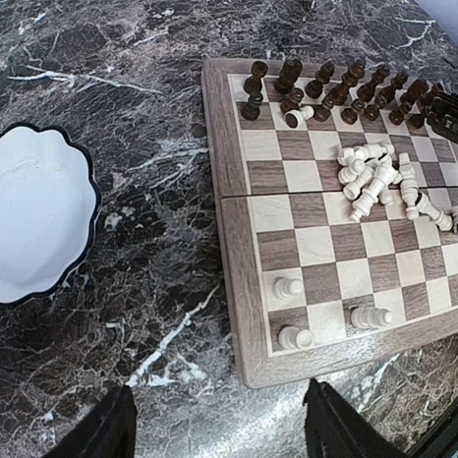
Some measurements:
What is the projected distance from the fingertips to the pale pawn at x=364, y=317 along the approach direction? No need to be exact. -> 5 inches
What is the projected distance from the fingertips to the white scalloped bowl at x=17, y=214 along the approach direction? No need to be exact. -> 6 inches
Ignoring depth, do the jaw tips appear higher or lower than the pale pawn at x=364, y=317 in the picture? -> lower
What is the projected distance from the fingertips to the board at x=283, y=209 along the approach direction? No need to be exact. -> 7 inches
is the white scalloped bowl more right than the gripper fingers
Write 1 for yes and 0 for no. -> 0
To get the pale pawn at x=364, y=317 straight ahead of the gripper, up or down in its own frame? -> down
